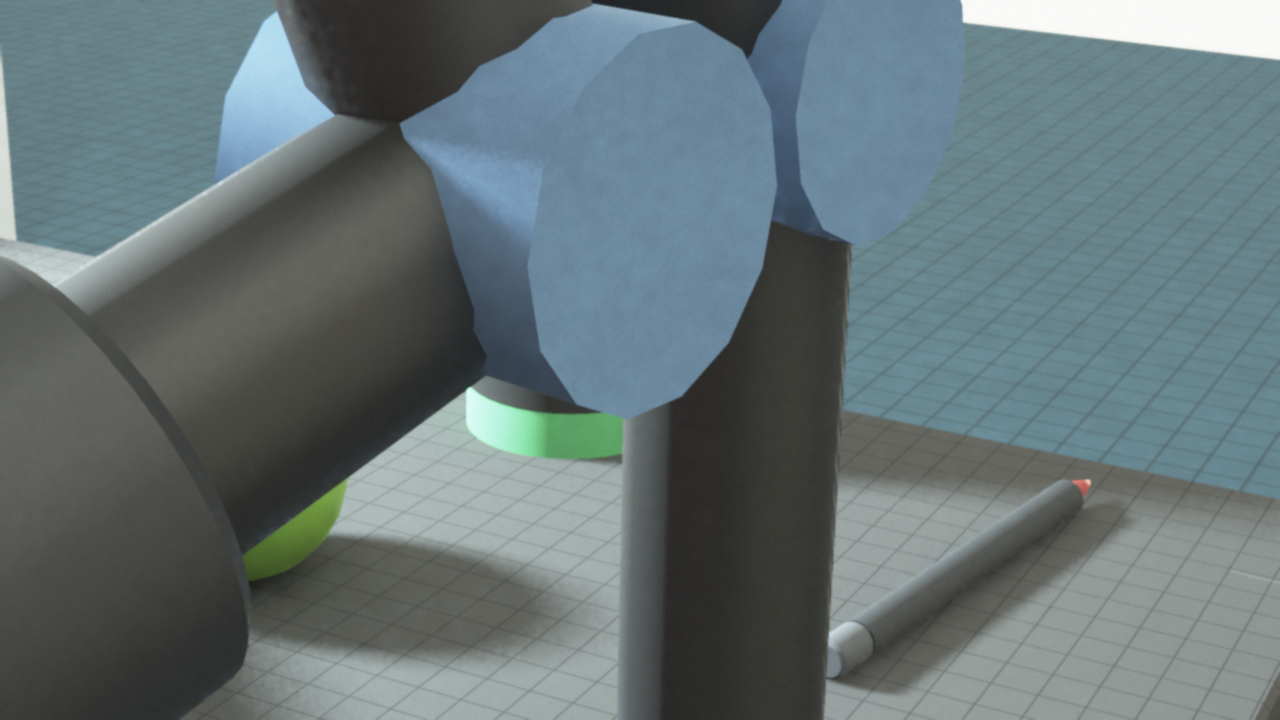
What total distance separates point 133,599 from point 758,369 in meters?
0.165

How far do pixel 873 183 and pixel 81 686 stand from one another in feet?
0.592

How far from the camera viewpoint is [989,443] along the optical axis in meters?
0.688

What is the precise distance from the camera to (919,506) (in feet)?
2.100

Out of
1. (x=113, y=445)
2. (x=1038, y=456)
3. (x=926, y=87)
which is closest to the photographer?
(x=113, y=445)

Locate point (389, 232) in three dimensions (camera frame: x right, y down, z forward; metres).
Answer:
(-0.031, -0.016, 0.264)

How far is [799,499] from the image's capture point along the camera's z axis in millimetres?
387

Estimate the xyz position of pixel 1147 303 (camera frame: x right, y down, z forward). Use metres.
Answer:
(0.749, -0.083, 3.160)

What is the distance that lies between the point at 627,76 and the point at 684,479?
0.427 feet

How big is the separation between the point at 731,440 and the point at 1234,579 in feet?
0.883

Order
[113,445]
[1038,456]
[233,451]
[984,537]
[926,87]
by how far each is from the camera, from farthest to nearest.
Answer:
[1038,456], [984,537], [926,87], [233,451], [113,445]

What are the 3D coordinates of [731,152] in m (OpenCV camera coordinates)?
(0.012, -0.028, 0.289)

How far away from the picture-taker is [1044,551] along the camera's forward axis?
612 millimetres

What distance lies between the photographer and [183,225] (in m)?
0.261

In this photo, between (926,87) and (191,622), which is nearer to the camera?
(191,622)

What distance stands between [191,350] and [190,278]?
0.033 feet

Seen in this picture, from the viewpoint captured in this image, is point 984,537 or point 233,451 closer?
point 233,451

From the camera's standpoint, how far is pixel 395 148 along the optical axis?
271mm

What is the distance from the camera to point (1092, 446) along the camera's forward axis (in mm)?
2631

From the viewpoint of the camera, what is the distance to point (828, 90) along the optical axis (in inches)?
13.61

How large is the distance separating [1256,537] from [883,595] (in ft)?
0.398

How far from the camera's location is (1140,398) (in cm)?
279.0

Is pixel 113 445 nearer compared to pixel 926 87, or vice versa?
pixel 113 445
